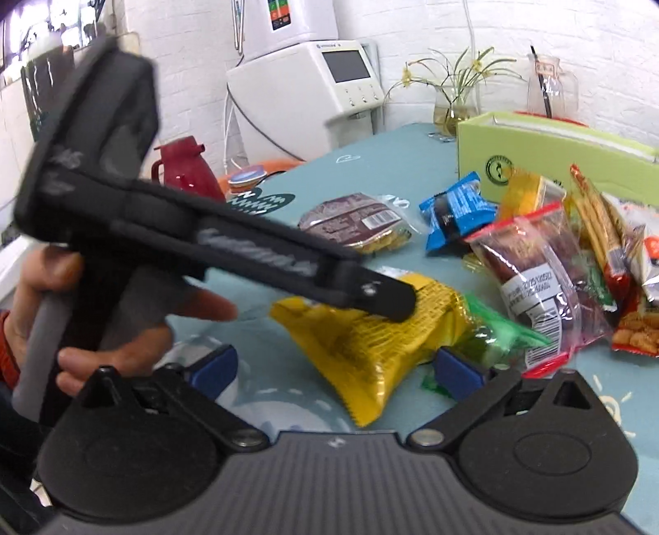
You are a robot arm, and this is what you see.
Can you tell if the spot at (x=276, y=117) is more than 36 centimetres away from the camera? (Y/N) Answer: Y.
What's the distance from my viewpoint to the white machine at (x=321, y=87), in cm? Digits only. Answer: 66.2
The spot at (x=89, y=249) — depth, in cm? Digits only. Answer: 9.3
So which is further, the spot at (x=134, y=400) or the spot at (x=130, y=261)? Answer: spot at (x=130, y=261)
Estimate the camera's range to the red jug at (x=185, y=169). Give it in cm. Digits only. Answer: 53.3
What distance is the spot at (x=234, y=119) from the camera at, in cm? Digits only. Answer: 97.4
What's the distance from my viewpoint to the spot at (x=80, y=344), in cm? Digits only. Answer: 9.9
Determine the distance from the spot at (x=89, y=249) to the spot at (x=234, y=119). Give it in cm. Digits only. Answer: 107.9
